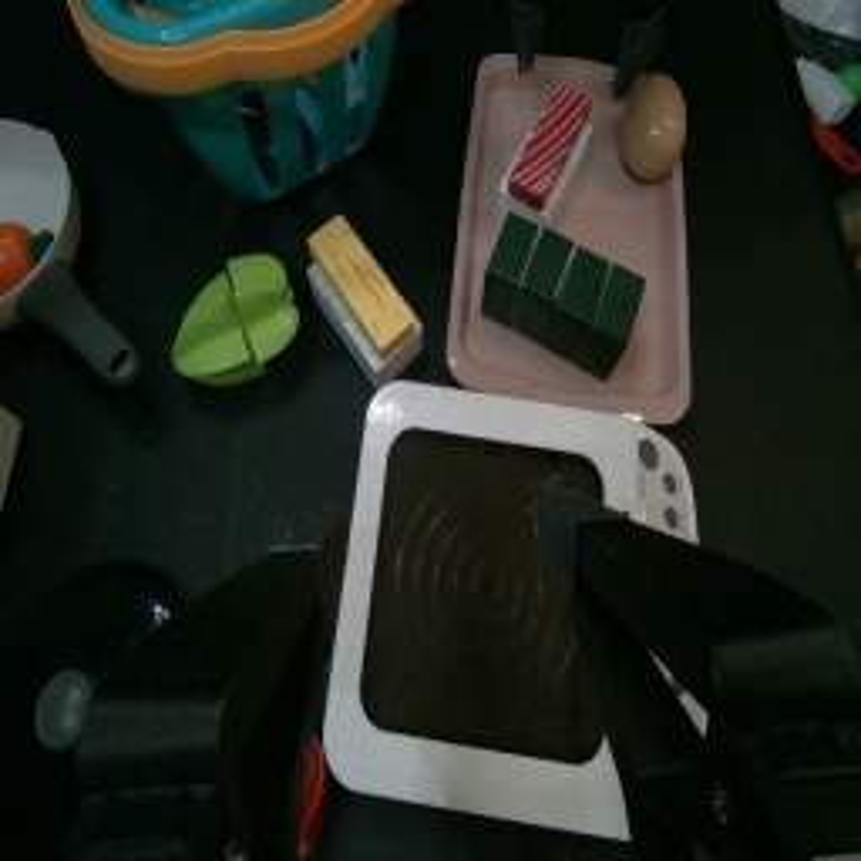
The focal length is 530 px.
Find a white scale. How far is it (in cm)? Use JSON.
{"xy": [499, 590], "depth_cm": 26.0}
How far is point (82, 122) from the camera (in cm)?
39.2
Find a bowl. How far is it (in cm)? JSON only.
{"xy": [28, 220], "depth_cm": 36.1}
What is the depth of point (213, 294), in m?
0.306
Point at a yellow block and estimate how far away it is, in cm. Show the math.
Position in the image: (361, 294)
Opposite edges: (331, 320), (389, 279)
Apparent size = sqrt((389 - 331)^2 + (320 - 279)^2) = 71 px
True size ≈ 4.1 cm
Distance = focal length * true size / apparent size = 530 * 4.1 / 71 = 30.6 cm
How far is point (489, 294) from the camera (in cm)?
32.6
